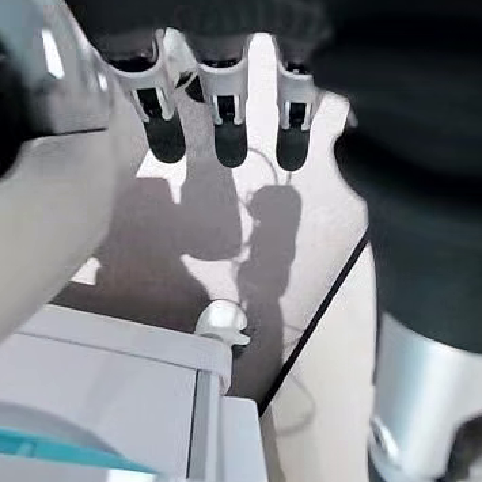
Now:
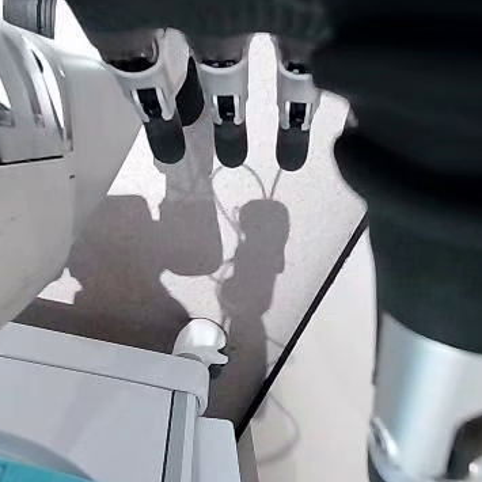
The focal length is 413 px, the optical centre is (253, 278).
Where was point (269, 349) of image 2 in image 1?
[287, 332]
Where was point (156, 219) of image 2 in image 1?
[177, 202]
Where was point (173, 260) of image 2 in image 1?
[192, 242]
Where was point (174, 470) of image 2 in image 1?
[199, 446]
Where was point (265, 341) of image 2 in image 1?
[283, 324]
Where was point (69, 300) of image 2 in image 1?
[95, 282]
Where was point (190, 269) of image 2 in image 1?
[209, 252]
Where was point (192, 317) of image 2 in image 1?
[212, 298]
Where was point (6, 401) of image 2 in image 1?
[37, 378]
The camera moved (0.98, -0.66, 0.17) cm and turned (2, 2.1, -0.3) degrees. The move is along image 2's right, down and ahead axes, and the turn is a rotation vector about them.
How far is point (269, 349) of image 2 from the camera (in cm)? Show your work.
In image 1: (287, 332)
Lens distortion: small
Corrected for the turn = (287, 332) rotated by (-2, -2.1, 0.3) degrees = (272, 347)
Disparity in x = 272 − 269 = 3 px, too small to triangulate
Estimated depth ≈ 85.3 cm
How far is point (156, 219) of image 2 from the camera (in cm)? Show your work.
In image 1: (177, 202)
Lens distortion: small
Corrected for the turn = (177, 202) rotated by (-2, -2.1, 0.3) degrees = (162, 216)
Disparity in x = 162 − 156 = 6 px, too small to triangulate
Estimated depth ≈ 73.8 cm
